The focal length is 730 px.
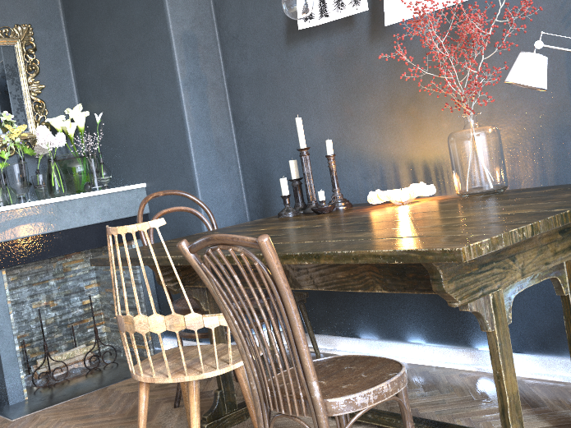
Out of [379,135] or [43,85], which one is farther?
[43,85]

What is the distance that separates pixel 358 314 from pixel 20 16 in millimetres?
2660

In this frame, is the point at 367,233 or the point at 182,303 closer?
the point at 367,233

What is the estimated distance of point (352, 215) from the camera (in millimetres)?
2626

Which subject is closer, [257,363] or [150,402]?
[257,363]

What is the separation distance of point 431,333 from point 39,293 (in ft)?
7.56

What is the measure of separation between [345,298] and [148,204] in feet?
4.23

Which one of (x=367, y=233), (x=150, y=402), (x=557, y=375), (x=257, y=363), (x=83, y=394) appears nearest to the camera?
(x=257, y=363)

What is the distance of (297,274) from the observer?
2219mm

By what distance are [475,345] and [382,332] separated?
0.48 metres

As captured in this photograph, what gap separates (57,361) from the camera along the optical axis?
12.7 feet

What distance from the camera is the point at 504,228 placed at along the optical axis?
165 cm

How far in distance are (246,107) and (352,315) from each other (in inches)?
47.2

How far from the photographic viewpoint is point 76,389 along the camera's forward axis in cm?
364

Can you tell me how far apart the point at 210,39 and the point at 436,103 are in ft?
4.66

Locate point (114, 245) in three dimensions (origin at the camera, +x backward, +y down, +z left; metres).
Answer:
(-4.21, 0.18, 1.00)

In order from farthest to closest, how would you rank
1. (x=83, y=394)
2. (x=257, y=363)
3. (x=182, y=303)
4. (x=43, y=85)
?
1. (x=43, y=85)
2. (x=83, y=394)
3. (x=182, y=303)
4. (x=257, y=363)

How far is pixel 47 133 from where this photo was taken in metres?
3.90

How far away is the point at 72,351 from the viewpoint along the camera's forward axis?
13.1 feet

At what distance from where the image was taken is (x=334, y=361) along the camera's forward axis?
200 centimetres

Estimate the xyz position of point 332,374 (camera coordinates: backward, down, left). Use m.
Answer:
(-1.89, 0.41, -0.12)

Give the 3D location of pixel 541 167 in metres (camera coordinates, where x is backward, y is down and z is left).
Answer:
(-2.67, -0.17, -0.92)

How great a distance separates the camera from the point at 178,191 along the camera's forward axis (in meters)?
3.28
